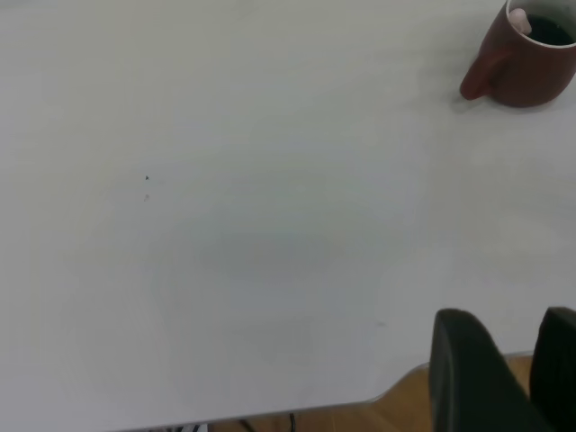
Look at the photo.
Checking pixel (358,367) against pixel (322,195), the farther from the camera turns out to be pixel (322,195).
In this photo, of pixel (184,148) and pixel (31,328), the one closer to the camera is pixel (31,328).
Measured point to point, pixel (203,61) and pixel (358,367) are 37 centimetres apart.
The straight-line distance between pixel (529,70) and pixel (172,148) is 35 centimetres.
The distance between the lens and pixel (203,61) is 61 centimetres.
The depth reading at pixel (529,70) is 52 centimetres.
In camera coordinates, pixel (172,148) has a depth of 56 centimetres.
